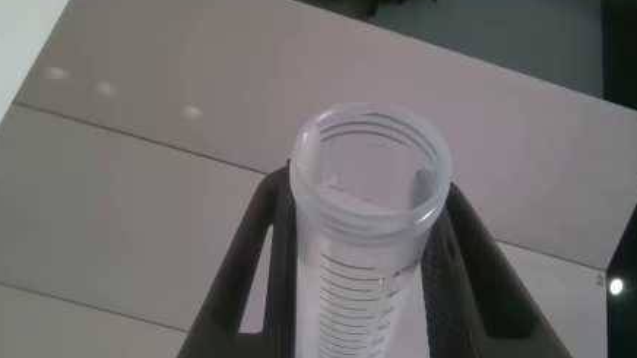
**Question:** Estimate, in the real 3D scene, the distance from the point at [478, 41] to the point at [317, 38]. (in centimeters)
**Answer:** It's about 279.4cm.

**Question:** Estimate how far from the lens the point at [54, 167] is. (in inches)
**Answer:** Approximately 40.9in.

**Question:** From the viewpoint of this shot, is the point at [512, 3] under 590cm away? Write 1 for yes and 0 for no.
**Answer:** 1

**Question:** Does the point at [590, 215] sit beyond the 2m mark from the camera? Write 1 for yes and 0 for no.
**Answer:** 0

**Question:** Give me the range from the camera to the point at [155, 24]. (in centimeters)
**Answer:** Roughly 107.0cm.

